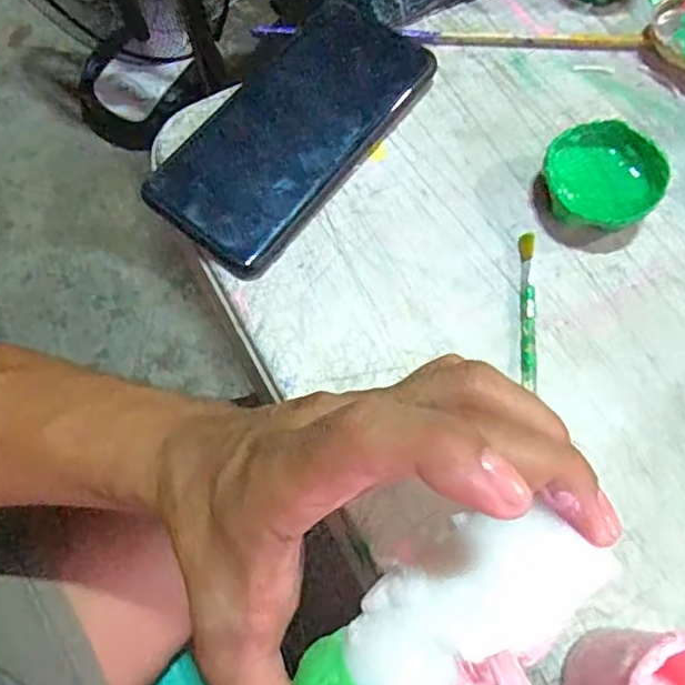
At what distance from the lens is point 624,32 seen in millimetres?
374

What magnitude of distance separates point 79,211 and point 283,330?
3.337 ft

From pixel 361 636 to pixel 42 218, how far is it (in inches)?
45.11

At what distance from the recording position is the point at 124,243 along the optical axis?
116.7cm

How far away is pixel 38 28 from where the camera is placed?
1252mm

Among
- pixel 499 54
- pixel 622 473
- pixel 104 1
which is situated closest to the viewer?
pixel 622 473

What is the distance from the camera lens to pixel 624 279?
324 millimetres

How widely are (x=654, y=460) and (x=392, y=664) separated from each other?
6.06 inches

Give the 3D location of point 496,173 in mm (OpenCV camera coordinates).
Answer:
(79, -88, 338)

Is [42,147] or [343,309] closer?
[343,309]

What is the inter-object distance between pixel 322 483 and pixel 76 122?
131.3cm

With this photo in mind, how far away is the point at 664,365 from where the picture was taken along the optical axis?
0.31m

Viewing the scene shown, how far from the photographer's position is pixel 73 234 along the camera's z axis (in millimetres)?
1161

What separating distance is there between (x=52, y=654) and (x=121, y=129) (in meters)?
1.03

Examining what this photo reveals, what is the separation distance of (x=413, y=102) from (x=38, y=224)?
39.90 inches

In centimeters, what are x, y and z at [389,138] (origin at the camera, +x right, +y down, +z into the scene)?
(2.4, -10.8, 33.9)

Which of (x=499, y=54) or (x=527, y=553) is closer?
(x=527, y=553)

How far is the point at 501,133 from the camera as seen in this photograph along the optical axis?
34.7 centimetres

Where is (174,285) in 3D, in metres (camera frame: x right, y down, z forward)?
(-0.297, -0.102, 1.132)

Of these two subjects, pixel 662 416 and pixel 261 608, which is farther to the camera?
pixel 662 416

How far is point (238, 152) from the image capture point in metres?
0.32

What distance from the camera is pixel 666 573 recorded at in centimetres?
28.3

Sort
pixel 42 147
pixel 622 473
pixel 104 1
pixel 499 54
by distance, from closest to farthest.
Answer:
pixel 622 473 → pixel 499 54 → pixel 104 1 → pixel 42 147
